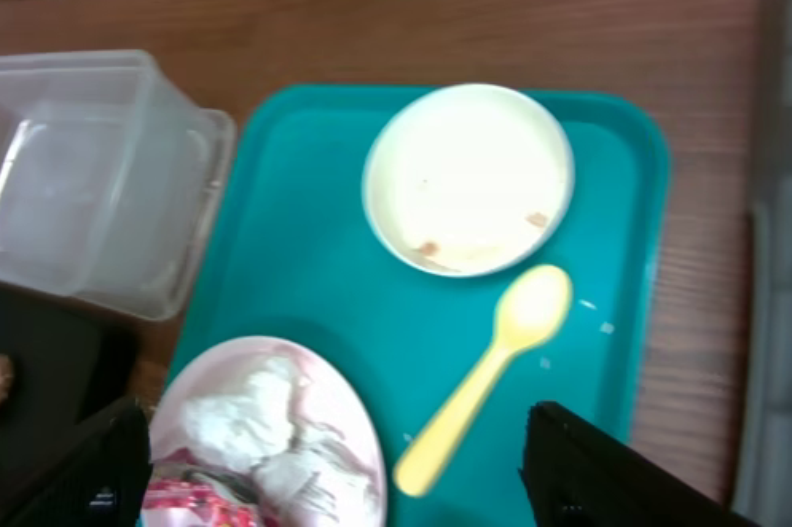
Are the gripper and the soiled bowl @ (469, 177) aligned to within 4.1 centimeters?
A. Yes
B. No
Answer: B. No
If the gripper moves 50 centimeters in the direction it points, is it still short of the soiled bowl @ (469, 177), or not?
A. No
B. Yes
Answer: A. No
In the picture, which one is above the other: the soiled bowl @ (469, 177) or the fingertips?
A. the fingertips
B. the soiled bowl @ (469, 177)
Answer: B. the soiled bowl @ (469, 177)
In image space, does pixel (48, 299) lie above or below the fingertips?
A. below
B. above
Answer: B. above
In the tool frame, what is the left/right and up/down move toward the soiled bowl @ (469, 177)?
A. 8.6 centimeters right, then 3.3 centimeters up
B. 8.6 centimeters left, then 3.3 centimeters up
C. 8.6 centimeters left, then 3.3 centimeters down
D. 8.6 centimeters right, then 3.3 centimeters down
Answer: D. 8.6 centimeters right, then 3.3 centimeters down
